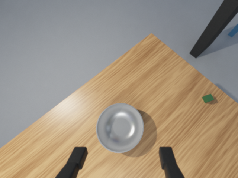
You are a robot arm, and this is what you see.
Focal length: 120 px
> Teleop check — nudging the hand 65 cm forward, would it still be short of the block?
no
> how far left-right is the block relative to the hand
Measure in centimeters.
The off-center distance of the block from the gripper centerline is 25.5 cm to the right.
